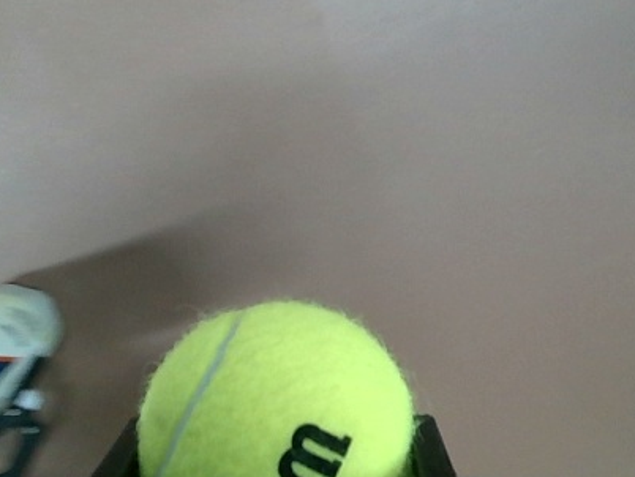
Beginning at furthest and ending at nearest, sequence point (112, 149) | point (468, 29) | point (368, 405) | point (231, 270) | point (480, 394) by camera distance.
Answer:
point (480, 394), point (231, 270), point (112, 149), point (468, 29), point (368, 405)

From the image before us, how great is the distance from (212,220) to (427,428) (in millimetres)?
372

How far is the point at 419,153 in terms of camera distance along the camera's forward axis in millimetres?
478

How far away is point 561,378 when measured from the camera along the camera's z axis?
54.1 centimetres

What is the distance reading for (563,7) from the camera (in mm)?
441

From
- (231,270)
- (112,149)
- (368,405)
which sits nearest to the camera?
(368,405)

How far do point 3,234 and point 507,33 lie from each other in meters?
0.430

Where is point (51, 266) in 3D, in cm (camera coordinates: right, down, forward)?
(-22.2, 2.3, 51.0)

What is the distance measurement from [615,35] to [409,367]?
1.026ft

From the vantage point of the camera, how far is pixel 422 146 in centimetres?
47.6

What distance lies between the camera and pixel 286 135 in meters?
0.474

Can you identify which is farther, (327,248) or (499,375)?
(499,375)

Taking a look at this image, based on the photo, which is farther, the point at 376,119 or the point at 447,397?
the point at 447,397

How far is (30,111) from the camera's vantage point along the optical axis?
469mm

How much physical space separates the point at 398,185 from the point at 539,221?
0.119 metres

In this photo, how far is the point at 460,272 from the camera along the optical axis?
509 mm

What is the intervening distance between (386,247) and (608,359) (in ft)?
0.735

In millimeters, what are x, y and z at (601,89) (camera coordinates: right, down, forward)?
(217, -114, 460)

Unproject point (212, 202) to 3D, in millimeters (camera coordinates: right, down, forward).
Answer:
(-84, -29, 492)

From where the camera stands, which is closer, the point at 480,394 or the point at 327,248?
the point at 327,248

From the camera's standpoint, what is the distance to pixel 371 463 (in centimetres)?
11.9

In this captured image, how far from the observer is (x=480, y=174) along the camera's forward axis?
48.3 centimetres

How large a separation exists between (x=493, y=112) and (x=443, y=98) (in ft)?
0.135
